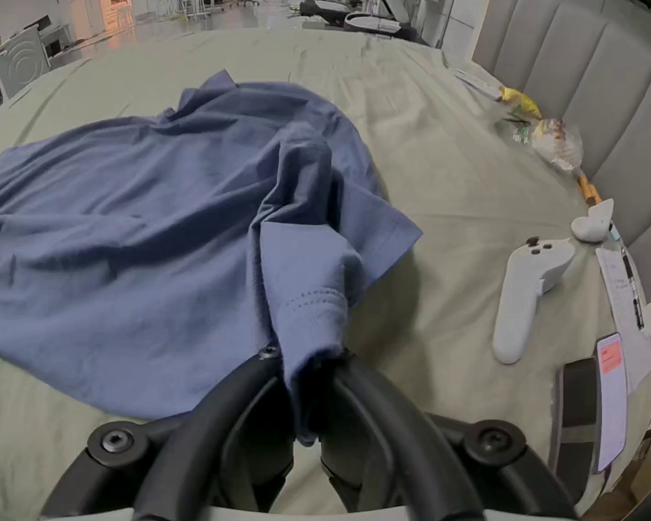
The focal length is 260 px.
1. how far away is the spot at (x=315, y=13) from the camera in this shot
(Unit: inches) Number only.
90.4
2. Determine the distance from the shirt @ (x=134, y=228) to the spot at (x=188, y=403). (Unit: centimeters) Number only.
13.4
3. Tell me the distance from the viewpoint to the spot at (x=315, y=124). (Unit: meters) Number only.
0.250
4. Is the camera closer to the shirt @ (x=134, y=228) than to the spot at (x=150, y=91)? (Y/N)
Y
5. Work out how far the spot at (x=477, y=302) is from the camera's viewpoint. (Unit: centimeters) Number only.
18.5
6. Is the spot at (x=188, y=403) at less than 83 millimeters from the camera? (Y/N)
N
